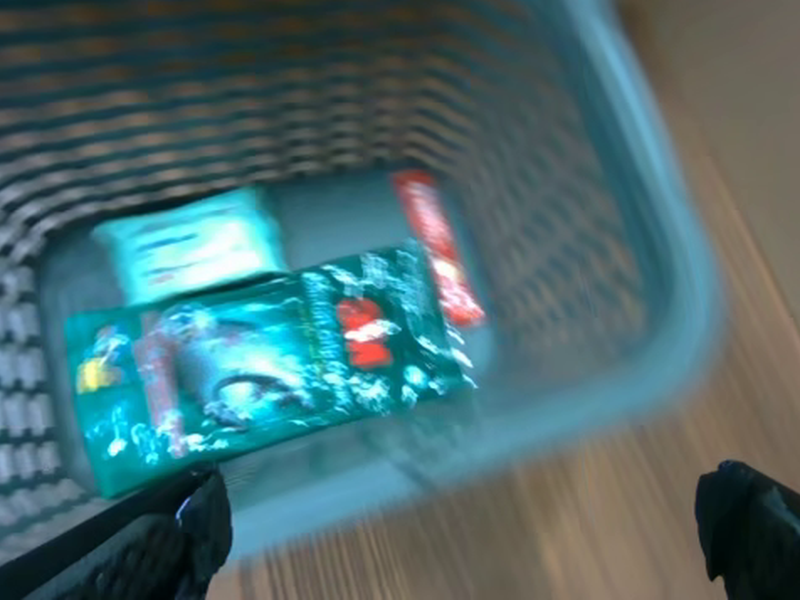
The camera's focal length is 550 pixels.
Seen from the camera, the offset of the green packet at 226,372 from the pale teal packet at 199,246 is 1.1 in to the right, 4.0 in down and 0.4 in back.
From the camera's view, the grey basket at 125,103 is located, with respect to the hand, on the left.
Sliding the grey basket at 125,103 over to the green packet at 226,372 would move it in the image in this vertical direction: down.
